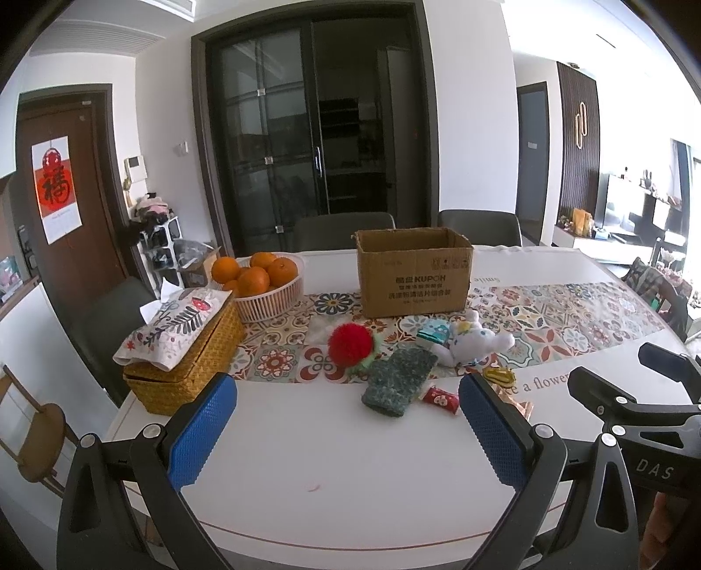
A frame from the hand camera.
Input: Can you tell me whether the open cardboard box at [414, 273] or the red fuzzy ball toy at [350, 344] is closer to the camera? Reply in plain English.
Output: The red fuzzy ball toy is nearer.
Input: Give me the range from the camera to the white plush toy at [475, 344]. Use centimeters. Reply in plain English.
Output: About 41.0 cm.
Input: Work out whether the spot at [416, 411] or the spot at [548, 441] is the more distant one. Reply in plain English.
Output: the spot at [416, 411]
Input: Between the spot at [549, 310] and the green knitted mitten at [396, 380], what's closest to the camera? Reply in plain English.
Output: The green knitted mitten at [396, 380] is the nearer one.
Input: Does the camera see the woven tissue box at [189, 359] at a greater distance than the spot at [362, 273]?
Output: No
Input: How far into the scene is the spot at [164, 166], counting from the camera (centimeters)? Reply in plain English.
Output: About 150.6 cm.
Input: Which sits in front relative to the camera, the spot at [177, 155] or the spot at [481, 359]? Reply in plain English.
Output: The spot at [481, 359] is in front.
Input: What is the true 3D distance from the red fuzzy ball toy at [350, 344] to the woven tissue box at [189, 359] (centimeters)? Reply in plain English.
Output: roughly 26.9 cm
